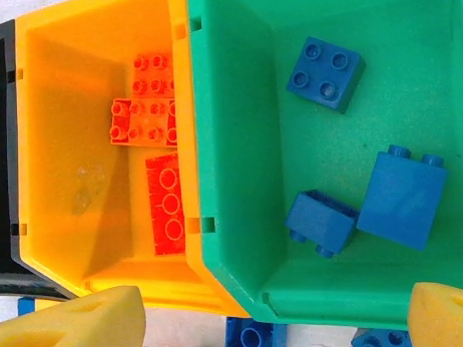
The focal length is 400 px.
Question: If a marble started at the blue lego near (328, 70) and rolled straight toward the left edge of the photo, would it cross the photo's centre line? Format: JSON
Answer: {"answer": "yes"}

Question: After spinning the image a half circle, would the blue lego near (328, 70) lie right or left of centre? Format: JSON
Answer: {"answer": "left"}

